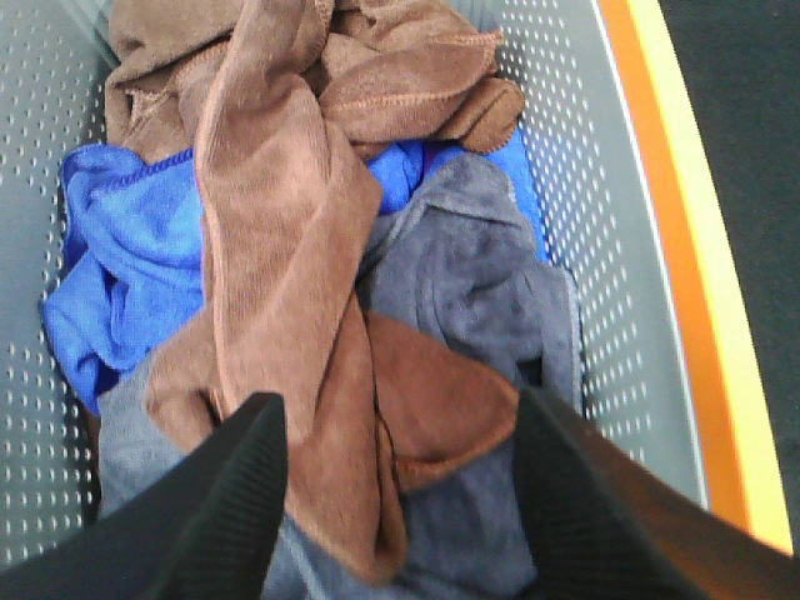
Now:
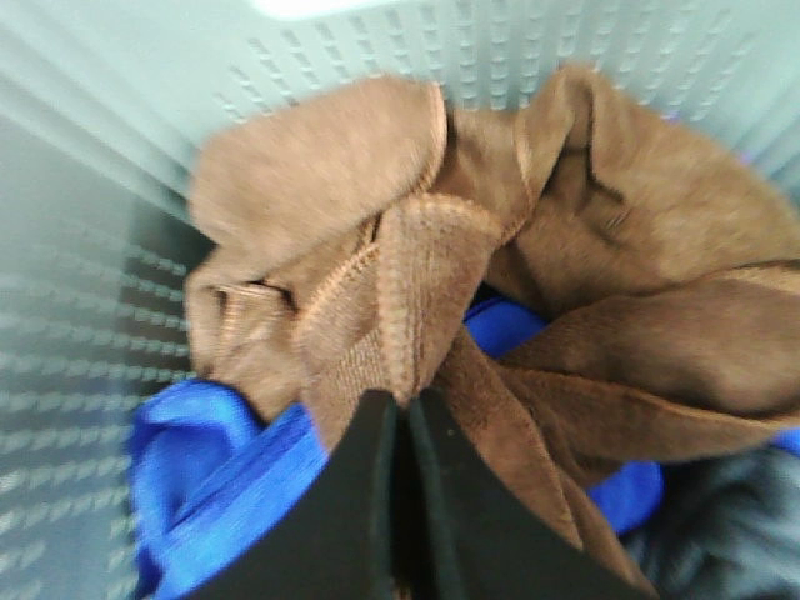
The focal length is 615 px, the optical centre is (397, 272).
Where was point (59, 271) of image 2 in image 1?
[24, 28]
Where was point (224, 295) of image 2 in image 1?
[129, 96]
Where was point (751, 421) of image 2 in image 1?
[429, 99]
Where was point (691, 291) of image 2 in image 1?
[408, 52]
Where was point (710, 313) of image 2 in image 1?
[416, 59]
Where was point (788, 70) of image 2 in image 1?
out of view
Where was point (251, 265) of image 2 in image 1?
[147, 58]
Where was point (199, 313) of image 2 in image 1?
[113, 105]
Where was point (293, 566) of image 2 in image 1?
on the gripper
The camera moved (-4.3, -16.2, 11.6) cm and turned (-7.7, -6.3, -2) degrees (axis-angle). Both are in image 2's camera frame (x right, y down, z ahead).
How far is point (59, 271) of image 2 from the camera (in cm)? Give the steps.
Match in image 1: (24, 28)
Lens distortion: small
Corrected for the turn = (24, 28) rotated by (7.7, 6.3, 2) degrees = (101, -68)
Parallax in y = -68 - 271 = -339 px
Pixels from centre = -68 - 272 = -340 px
Depth = (focal length · move down - pixels from centre · move ahead) / parallax = (615 · (-16.2) - (-340) · 11.6) / (-339) = (-9963 - (-3944)) / (-339) = -6019 / (-339) = 17.8 cm
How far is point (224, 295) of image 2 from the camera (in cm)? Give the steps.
Match in image 1: (129, 96)
Lens distortion: small
Corrected for the turn = (129, 96) rotated by (7.7, 6.3, 2) degrees = (203, 3)
Parallax in y = 3 - 295 = -292 px
Pixels from centre = 3 - 272 = -269 px
Depth = (focal length · move down - pixels from centre · move ahead) / parallax = (615 · (-16.2) - (-269) · 11.6) / (-292) = (-9963 - (-3120.4)) / (-292) = -6842.6 / (-292) = 23.4 cm
